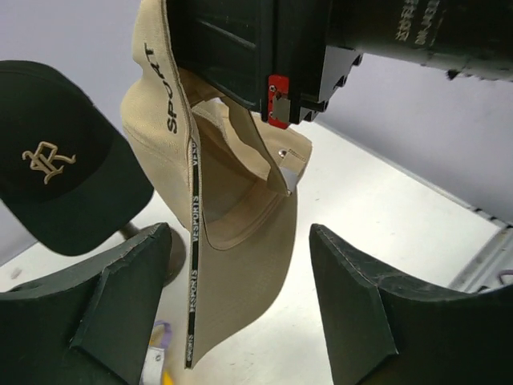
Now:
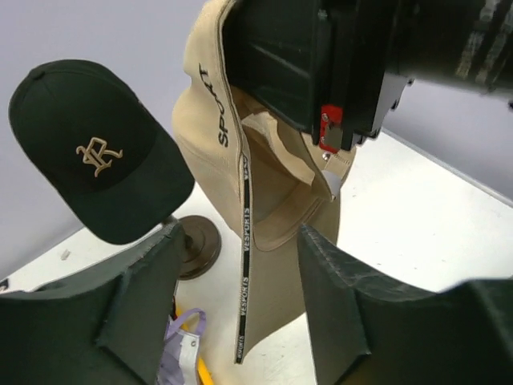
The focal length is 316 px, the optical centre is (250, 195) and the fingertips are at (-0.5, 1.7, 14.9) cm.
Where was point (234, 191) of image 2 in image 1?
[183, 180]
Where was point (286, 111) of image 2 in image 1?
[235, 90]
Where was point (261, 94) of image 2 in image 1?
[211, 75]
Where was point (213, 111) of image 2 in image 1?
[162, 96]
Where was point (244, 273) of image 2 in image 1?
[193, 265]
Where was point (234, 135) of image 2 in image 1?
[182, 118]
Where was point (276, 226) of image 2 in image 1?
[232, 226]
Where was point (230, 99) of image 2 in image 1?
[177, 79]
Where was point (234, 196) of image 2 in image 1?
[183, 186]
